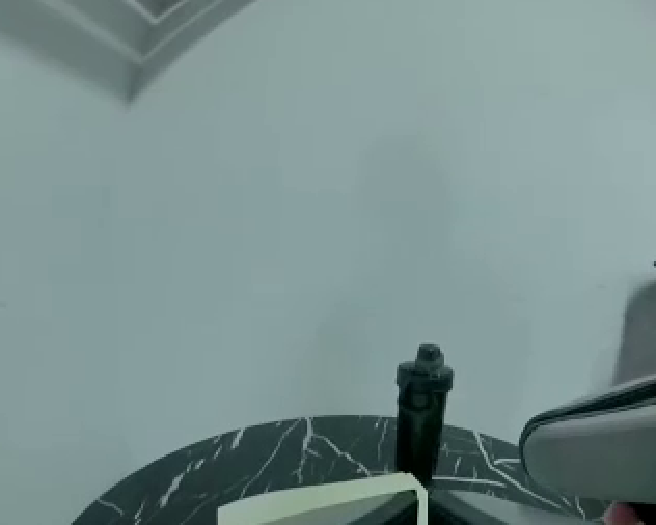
Prompt: distance from camera to point x=594, y=382? Reply in plain English.
Response: Depth: 673 mm.

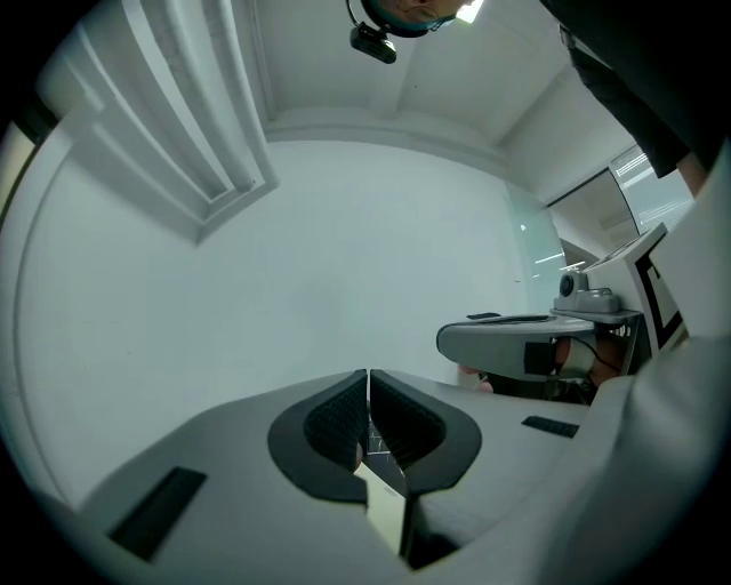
Prompt: distance from camera to point x=243, y=160? Reply in plain English.
Response: Depth: 829 mm.

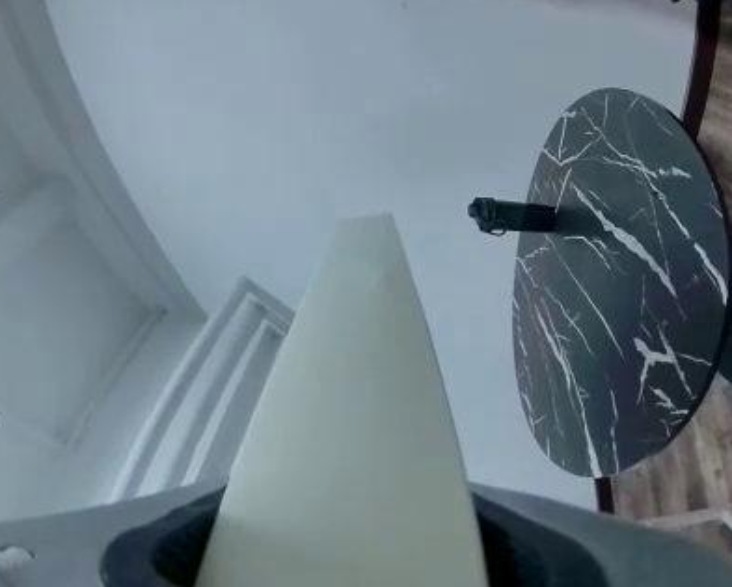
Prompt: distance from camera to point x=431, y=261? Reply in plain English.
Response: Depth: 1322 mm.

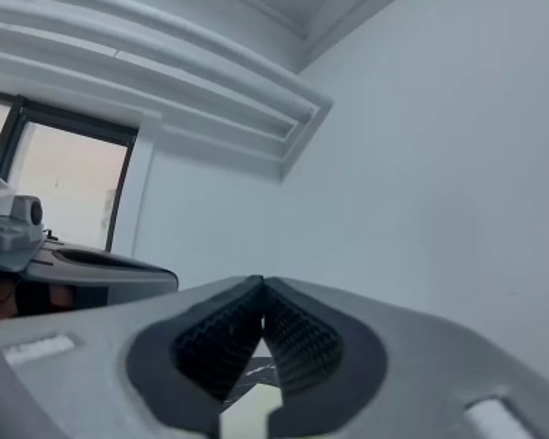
Prompt: distance from camera to point x=166, y=228? Reply in plain English.
Response: Depth: 1204 mm.

